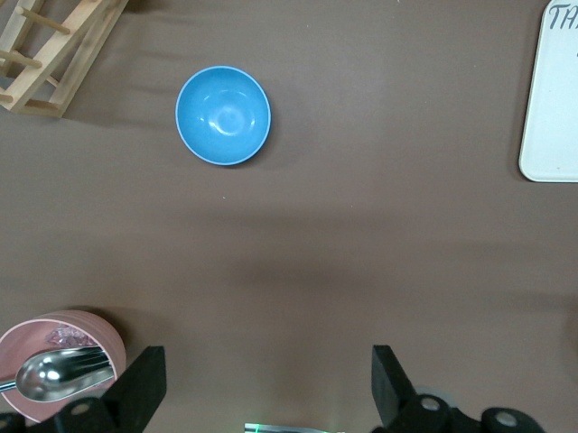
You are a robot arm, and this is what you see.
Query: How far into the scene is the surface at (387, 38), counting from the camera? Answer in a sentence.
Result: It's 509 millimetres away.
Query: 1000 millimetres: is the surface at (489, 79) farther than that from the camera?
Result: no
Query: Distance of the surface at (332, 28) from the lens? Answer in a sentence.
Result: It's about 509 millimetres away.
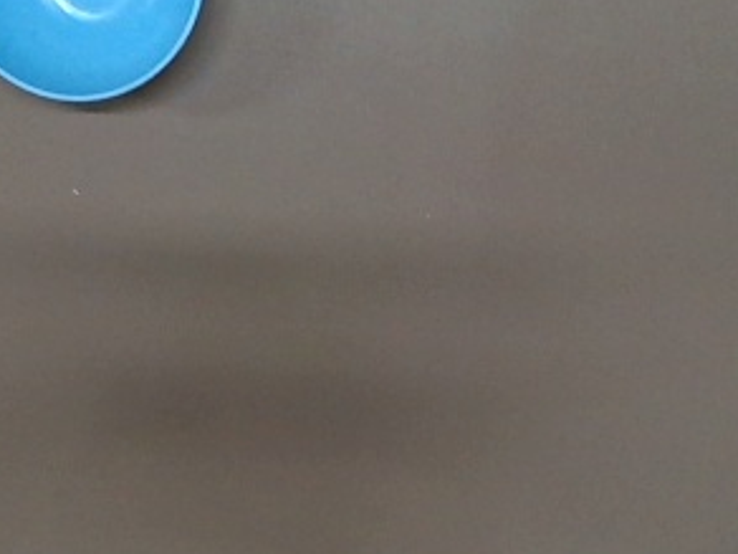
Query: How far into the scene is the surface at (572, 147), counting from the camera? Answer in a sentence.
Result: It's 576 millimetres away.
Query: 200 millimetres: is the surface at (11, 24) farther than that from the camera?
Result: yes
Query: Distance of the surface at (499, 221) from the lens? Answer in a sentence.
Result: It's about 584 millimetres away.
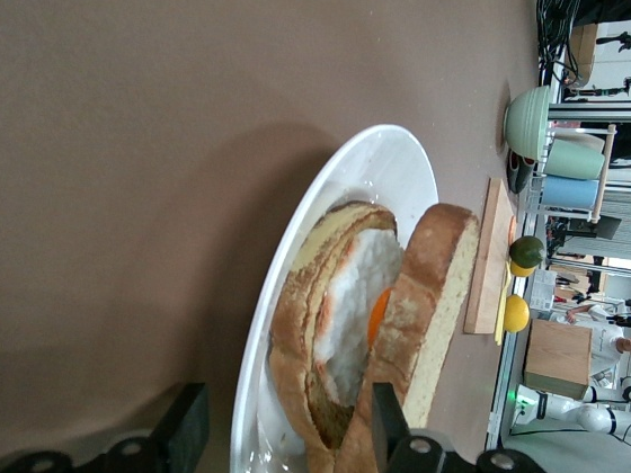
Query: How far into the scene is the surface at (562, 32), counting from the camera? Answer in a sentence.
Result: It's 1109 millimetres away.
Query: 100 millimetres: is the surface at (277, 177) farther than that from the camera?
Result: yes
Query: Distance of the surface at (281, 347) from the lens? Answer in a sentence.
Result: It's about 188 millimetres away.
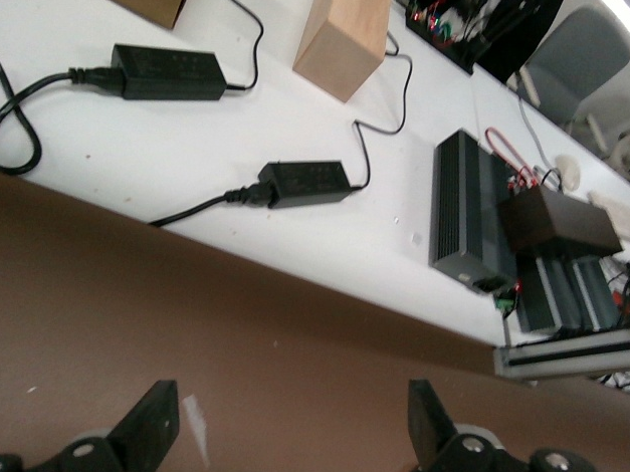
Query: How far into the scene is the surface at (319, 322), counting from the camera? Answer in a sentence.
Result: It's 407 millimetres away.
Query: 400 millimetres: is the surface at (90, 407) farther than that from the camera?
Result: no
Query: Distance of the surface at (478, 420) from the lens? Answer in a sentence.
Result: It's about 472 millimetres away.
